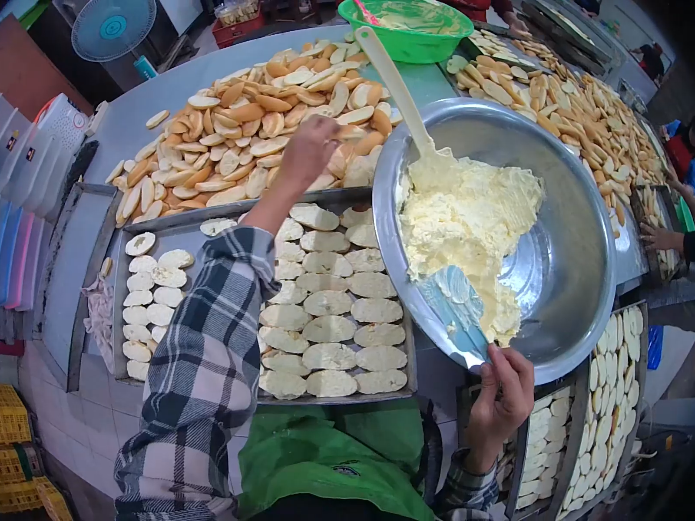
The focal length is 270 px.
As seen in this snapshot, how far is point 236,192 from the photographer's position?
495 millimetres

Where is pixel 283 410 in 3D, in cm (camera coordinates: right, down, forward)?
(-11.9, 29.5, 45.4)

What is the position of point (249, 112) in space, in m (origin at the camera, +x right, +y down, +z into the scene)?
(-0.211, -0.332, 0.499)

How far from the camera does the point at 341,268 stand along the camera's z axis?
454 mm

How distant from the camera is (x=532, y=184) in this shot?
1.491 feet

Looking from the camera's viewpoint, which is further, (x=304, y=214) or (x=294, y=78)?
(x=294, y=78)

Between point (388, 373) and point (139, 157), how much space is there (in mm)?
840

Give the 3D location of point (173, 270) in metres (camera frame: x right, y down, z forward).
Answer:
(-0.358, 0.019, 0.468)

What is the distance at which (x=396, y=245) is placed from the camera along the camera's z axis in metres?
0.331

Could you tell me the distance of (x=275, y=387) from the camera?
1.323 ft

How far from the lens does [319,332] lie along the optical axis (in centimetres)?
43.4

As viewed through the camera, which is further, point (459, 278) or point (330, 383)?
point (330, 383)

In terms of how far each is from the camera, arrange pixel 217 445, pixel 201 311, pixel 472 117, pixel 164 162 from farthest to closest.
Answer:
pixel 164 162, pixel 472 117, pixel 201 311, pixel 217 445

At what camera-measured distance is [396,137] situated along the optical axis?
381 mm

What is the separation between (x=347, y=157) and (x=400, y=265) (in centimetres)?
31.5

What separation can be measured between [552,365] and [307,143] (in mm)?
462

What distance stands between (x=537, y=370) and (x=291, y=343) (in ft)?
1.271

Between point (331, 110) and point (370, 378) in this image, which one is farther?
point (331, 110)

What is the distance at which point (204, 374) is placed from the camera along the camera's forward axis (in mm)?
193

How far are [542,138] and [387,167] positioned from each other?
0.363 metres

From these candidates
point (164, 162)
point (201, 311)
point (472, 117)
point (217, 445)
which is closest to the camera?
point (217, 445)

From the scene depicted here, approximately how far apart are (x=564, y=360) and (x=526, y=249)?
0.944ft

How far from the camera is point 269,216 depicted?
329mm
